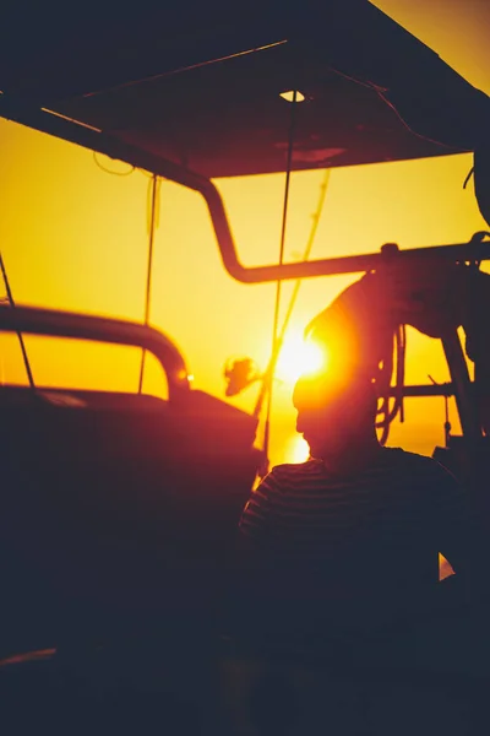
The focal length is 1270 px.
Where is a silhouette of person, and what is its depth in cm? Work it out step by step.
Position in the image: (354, 521)
Edge pixels: (322, 374), (376, 627)
Apparent size = sqrt((376 - 322)**2 + (627 - 374)**2) = 259 px
Real size ~ 57.8 cm
Depth = focal length * real size / apparent size = 1270 * 57.8 / 259 = 283.4 cm
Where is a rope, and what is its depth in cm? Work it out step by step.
Position in the image: (278, 299)
Edge pixels: (263, 472), (293, 93)
Apparent size = sqrt((293 - 263)**2 + (472 - 93)**2) = 380 px
Real size ~ 138.3 cm
Depth = focal length * real size / apparent size = 1270 * 138.3 / 380 = 462.2 cm
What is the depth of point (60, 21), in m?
3.135
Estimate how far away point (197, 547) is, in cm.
210.3
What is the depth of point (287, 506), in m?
2.939
